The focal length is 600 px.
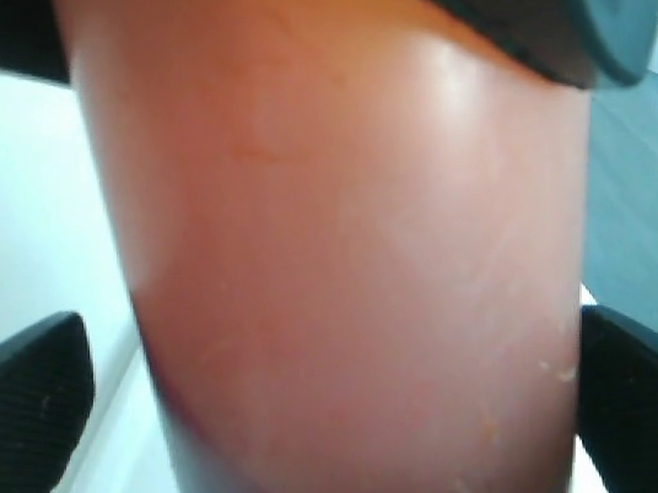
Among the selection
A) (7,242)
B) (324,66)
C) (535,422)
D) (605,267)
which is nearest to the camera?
(324,66)

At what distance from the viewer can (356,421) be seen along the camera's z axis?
0.074 meters

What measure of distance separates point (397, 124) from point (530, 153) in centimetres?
1.8

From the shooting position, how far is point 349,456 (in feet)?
0.249

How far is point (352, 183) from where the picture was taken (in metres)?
0.064

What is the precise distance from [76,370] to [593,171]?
947mm

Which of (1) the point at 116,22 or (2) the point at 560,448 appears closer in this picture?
(1) the point at 116,22

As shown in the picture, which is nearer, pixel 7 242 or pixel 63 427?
pixel 63 427

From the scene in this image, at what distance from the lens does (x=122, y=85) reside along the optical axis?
67mm

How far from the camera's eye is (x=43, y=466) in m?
0.082

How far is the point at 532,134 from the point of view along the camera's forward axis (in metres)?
0.069

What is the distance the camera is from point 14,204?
30.5cm

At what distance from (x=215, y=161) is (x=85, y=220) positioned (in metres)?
0.275

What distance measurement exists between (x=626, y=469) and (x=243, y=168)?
0.066 m

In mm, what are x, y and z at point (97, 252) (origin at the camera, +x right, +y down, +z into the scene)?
(-117, 3, 308)

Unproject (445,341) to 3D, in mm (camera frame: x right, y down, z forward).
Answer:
(14, 11, 72)

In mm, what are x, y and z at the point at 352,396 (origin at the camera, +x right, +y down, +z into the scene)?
(3, 18, 73)

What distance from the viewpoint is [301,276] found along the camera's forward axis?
6.8 cm

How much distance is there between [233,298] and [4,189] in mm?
284

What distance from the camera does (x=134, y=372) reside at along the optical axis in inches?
4.46

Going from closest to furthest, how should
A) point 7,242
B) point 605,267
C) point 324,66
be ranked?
point 324,66 → point 7,242 → point 605,267

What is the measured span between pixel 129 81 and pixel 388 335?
4.1cm
